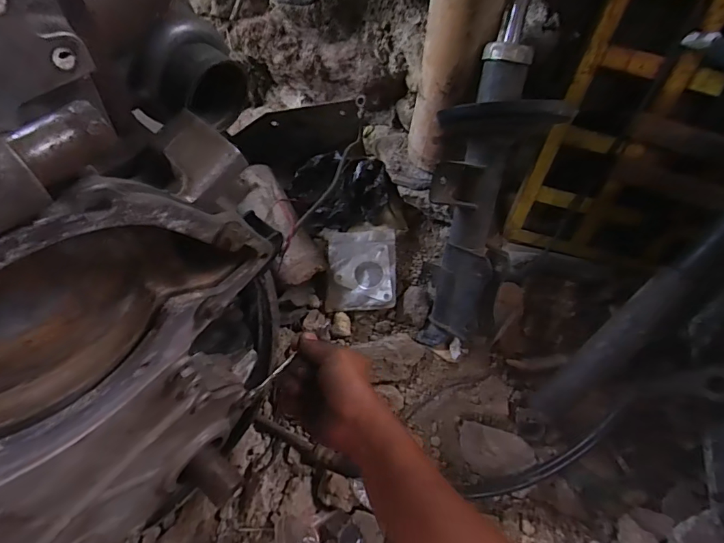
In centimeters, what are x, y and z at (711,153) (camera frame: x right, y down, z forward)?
(46.2, -15.6, 58.0)

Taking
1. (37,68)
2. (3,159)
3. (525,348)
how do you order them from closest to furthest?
(3,159) < (37,68) < (525,348)

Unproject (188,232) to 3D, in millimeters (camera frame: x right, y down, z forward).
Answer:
(-75, -17, 191)

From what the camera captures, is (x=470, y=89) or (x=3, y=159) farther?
(x=470, y=89)

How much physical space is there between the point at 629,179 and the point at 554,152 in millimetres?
113

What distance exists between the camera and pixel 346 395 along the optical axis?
383 mm

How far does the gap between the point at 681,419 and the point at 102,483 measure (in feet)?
2.09

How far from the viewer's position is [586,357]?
541mm

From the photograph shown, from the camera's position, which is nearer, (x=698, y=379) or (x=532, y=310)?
(x=698, y=379)

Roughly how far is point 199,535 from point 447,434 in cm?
33.2

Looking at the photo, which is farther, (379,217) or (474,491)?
(379,217)

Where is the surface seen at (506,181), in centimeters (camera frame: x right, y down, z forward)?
(23.4, -14.5, 70.8)

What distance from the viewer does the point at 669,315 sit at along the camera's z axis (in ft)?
1.63

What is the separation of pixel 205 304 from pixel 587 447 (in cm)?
48.3

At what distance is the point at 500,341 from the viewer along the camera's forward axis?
0.63 m

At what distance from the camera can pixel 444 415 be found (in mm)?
604

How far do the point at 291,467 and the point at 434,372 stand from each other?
234mm

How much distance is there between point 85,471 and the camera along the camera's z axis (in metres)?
0.26

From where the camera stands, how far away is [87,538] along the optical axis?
32.3 centimetres

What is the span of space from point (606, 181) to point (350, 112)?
1.325 ft

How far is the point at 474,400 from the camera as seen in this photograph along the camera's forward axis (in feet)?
2.00

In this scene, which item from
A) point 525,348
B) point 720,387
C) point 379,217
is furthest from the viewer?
point 379,217

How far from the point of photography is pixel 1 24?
145 millimetres
